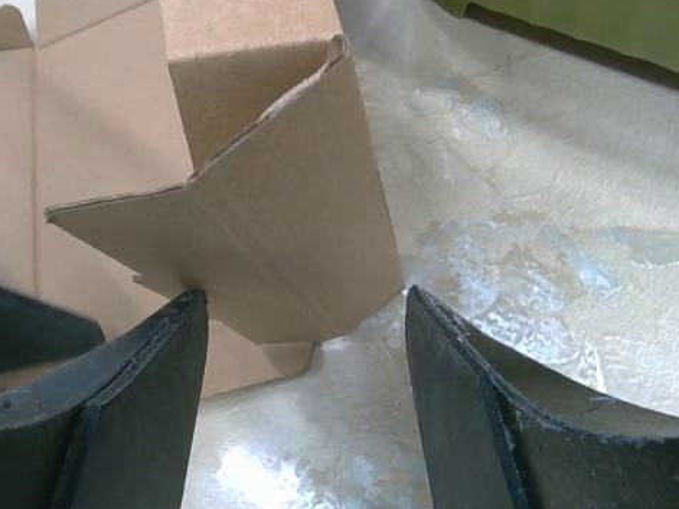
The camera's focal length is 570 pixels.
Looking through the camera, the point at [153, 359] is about 98 millimeters away.
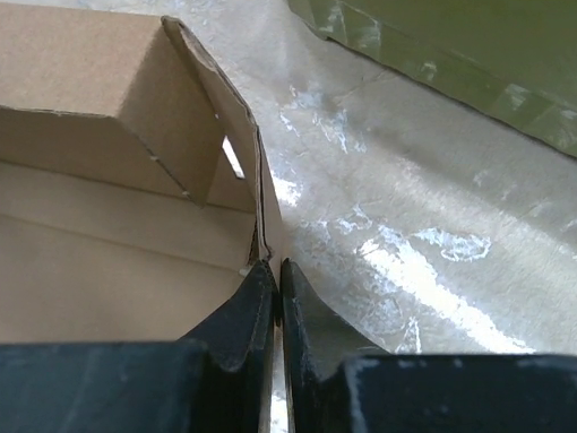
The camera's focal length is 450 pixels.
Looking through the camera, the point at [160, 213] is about 224 millimeters away.
